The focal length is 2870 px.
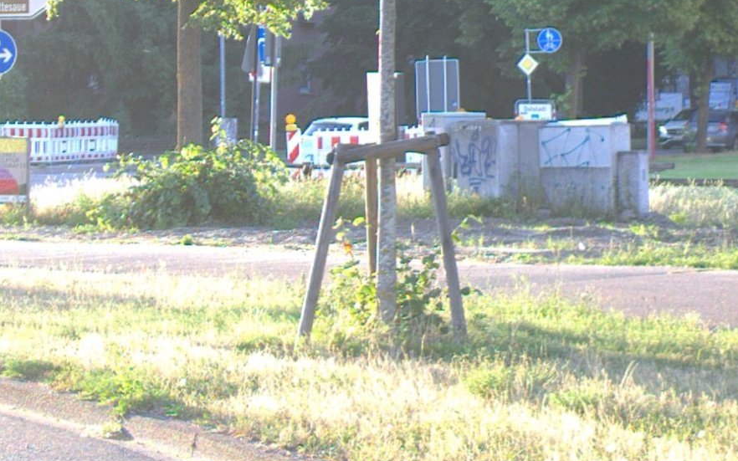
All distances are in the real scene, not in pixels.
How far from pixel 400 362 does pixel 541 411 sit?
2.07 meters

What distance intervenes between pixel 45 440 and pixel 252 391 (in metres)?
1.21

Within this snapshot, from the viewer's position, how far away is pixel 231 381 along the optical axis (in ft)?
49.8

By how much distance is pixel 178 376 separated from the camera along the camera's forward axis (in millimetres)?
15530

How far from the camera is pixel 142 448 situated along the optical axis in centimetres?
1351

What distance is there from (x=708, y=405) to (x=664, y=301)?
24.5 ft

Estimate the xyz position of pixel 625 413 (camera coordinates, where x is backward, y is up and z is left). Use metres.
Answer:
(-13.65, -0.86, -1.21)

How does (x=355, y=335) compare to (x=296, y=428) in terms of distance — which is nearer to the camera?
(x=296, y=428)

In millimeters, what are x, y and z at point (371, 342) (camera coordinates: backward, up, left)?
(-16358, -631, -13)

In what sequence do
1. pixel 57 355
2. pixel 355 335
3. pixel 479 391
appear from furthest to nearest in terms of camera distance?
pixel 355 335 → pixel 57 355 → pixel 479 391

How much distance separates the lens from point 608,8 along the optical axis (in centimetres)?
7263

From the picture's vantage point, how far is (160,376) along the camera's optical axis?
1562cm

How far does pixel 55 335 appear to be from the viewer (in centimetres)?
1857

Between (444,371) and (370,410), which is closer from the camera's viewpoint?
(370,410)

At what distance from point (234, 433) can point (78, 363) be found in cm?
365

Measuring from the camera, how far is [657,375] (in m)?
16.2

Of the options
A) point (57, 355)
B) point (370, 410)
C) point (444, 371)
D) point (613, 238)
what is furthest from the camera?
point (613, 238)

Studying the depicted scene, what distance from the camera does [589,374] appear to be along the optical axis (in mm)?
16060

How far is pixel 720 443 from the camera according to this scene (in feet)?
43.2

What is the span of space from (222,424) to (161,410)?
0.99 ft

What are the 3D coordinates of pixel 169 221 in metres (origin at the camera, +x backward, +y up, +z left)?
(-35.44, 0.11, 2.47)

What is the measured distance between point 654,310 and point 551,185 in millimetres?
14210
